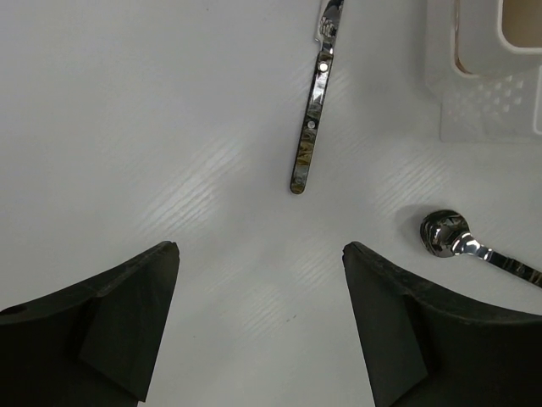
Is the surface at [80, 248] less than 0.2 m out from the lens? No.
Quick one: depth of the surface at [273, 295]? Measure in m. I'd say 0.295 m.
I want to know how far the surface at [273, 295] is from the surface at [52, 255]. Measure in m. Somewhere around 0.196 m.
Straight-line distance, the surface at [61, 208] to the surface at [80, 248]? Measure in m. 0.037 m or so.
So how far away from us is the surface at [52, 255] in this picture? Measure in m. 0.284 m.
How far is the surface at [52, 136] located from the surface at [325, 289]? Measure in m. Roughly 0.264 m in a straight line.
